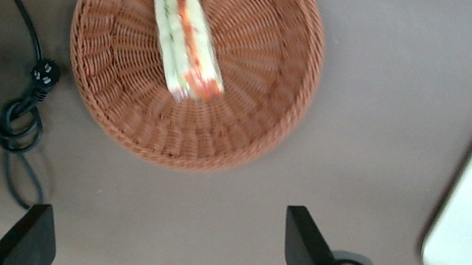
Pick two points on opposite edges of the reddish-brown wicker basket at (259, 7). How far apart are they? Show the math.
Actual size: about 29.1 cm
Opposite edges: (71, 45), (322, 45)
Size in pixels = 322 - 71 = 251 px
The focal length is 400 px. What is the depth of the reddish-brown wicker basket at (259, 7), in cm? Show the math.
Depth = focal length * actual size / size in pixels = 400 * 29.1 / 251 = 46.4 cm
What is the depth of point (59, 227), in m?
0.579
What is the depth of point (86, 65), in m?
0.474
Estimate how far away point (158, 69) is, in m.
0.506
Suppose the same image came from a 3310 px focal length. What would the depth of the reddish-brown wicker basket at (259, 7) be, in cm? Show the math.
Depth = focal length * actual size / size in pixels = 3310 * 29.1 / 251 = 383.7 cm
